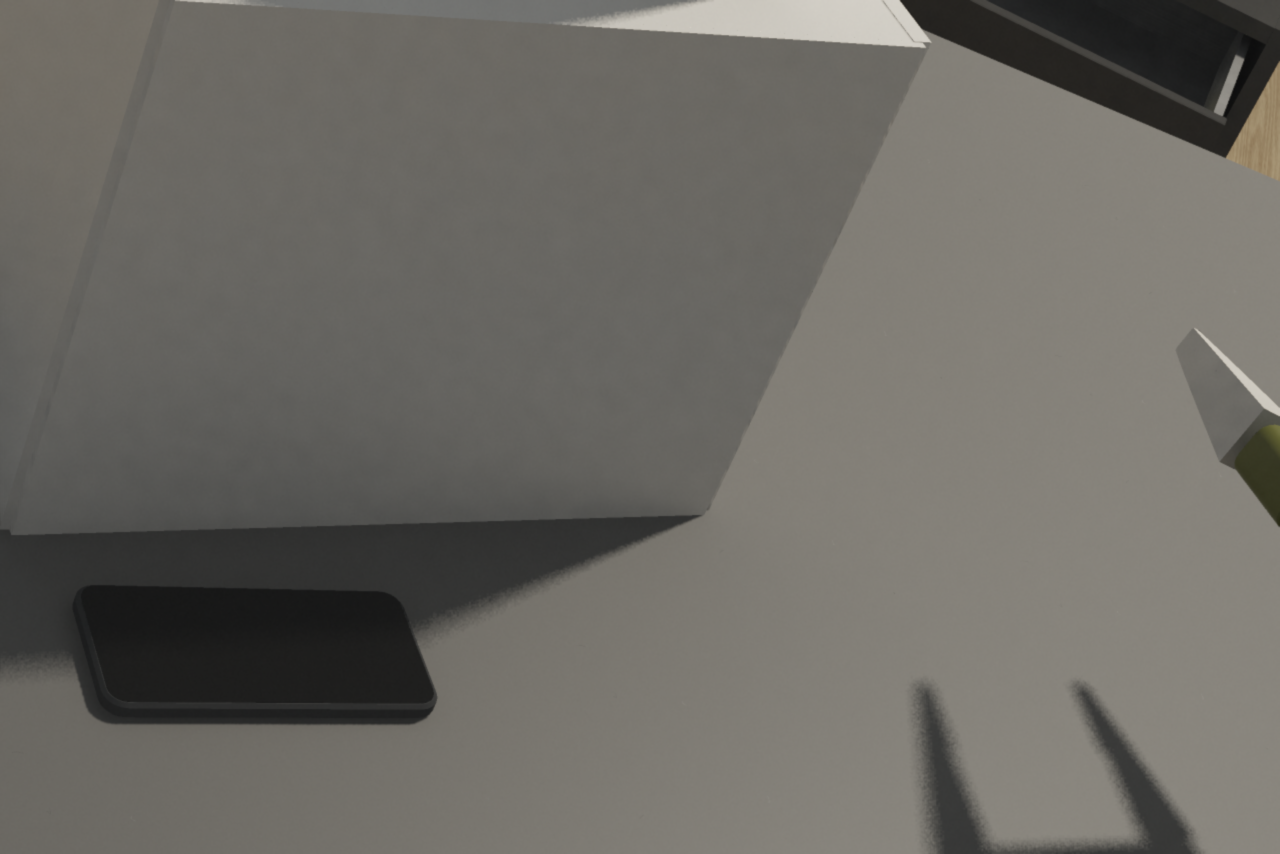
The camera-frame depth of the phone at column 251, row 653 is 1.30 metres.
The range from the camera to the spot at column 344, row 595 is 1.35 metres.
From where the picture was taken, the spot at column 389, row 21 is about 1.21 metres away.
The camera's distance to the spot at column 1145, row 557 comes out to 1.59 metres.
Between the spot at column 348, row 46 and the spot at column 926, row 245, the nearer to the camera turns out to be the spot at column 348, row 46.
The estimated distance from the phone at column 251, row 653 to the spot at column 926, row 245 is 0.58 metres.
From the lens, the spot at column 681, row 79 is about 1.29 metres away.
